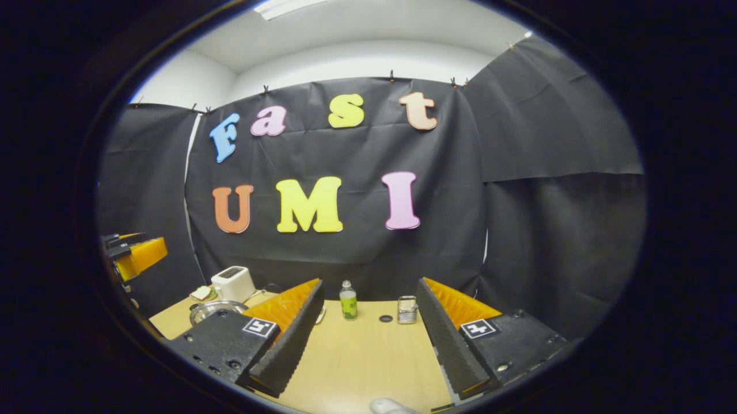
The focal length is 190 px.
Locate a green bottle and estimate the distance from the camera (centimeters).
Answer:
[348, 301], 68.8 centimeters

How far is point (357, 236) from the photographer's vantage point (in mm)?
928

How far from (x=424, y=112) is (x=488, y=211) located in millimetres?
709

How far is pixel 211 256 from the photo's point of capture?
2.650ft

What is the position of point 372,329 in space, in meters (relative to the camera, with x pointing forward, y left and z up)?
(0.628, -0.027, -0.460)

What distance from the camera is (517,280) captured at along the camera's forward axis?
65.8cm

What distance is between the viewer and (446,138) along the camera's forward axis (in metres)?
0.844

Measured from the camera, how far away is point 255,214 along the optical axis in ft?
3.013

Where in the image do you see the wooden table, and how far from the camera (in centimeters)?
[357, 362], 43.7 centimeters

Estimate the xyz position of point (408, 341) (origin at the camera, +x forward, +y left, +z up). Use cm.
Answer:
(54.2, -15.4, -47.1)

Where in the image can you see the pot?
(214,310)

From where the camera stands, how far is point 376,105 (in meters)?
0.854

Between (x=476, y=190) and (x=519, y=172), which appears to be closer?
(x=519, y=172)

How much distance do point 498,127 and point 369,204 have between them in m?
0.813

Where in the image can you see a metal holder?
(407, 309)

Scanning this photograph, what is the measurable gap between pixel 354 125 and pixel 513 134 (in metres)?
0.804

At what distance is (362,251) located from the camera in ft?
3.044

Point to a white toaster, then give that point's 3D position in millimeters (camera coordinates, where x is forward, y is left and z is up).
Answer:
(233, 283), at (695, 625, -314)

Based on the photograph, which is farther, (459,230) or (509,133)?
(459,230)

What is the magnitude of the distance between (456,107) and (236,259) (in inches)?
63.62

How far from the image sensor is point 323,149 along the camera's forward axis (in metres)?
0.894

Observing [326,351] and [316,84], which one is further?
[316,84]
